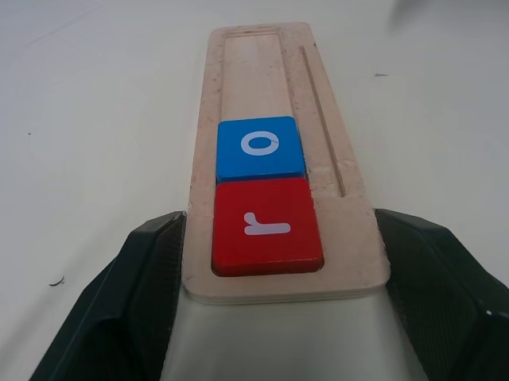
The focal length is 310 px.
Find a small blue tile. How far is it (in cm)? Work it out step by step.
Pixel: (260, 147)
Edge pixels: (217, 151), (299, 146)
Size in the image = sqrt((299 - 217)**2 + (151 - 146)**2) = 82 px
Real size ~ 2.9 cm
Depth = focal length * real size / size in the image = 310 * 2.9 / 82 = 11.0 cm
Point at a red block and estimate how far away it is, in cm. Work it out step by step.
Pixel: (266, 226)
Edge pixels: (213, 229), (317, 224)
Size in the image = sqrt((317 - 213)**2 + (229 - 224)**2) = 104 px
Real size ~ 2.9 cm
Depth = focal length * real size / size in the image = 310 * 2.9 / 104 = 8.6 cm
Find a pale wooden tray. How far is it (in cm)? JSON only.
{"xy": [264, 69], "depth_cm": 15.3}
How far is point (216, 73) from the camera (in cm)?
15.3
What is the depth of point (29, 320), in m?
0.09
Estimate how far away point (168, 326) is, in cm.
8.0
